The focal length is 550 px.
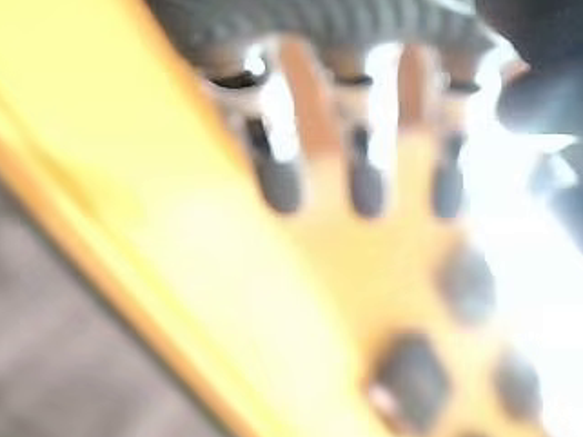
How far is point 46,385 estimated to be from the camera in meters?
0.58

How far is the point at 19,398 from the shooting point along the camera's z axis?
56.0cm

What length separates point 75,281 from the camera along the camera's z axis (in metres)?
0.61

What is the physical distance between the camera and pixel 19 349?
1.863ft

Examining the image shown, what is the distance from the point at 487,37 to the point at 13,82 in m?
0.39

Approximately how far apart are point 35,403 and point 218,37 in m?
0.56

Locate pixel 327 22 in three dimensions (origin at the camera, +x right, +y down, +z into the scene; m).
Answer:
(0.006, -0.030, 0.095)

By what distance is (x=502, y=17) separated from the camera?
7.2 centimetres

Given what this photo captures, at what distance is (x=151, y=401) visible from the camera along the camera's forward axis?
0.64 metres

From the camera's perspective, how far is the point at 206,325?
18.73 inches

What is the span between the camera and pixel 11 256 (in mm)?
580

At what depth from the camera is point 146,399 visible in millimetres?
636

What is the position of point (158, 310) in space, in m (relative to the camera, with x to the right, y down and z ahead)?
(-0.104, 0.075, 0.459)

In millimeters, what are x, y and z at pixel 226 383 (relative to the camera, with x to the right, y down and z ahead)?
(-57, 144, 483)
